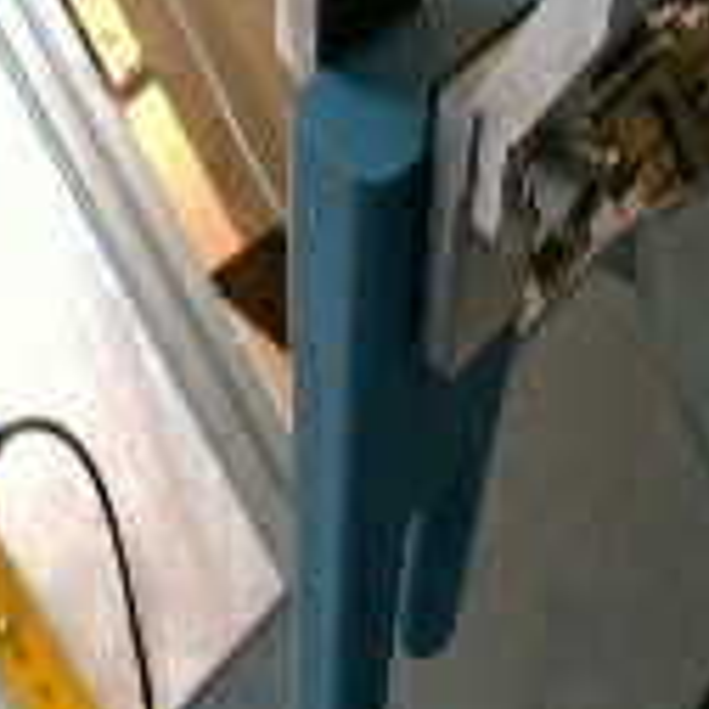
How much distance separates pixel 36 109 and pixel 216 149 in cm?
303.9

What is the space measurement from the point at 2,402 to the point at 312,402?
46.0cm

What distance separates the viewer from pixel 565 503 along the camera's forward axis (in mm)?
530

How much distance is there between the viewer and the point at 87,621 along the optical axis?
555mm

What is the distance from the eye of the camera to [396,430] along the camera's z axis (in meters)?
0.147

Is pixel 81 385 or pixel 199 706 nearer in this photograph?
pixel 199 706

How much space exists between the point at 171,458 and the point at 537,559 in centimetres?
24.4

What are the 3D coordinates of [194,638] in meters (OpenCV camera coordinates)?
(-0.107, 0.143, 0.580)

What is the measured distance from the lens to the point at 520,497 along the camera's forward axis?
53.6cm

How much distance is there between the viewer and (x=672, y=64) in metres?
2.879

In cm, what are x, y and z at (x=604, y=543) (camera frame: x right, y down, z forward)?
(14.7, 8.3, 51.3)

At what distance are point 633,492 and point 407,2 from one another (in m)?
0.445

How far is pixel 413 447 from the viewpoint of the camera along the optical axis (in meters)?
0.155

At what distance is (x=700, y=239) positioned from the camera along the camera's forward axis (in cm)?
57.5

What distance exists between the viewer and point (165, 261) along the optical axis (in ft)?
1.874

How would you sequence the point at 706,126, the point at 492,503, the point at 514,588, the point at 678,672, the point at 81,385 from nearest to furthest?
1. the point at 678,672
2. the point at 514,588
3. the point at 492,503
4. the point at 81,385
5. the point at 706,126

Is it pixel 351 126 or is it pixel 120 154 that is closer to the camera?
pixel 351 126

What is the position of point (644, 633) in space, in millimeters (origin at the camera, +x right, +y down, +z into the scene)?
(160, 116, 479)

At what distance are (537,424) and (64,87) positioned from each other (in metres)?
0.344

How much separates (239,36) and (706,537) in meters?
2.905

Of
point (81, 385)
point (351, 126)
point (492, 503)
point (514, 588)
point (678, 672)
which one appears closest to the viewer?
point (351, 126)

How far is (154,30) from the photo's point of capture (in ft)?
12.331

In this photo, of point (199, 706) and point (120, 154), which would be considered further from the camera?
point (120, 154)
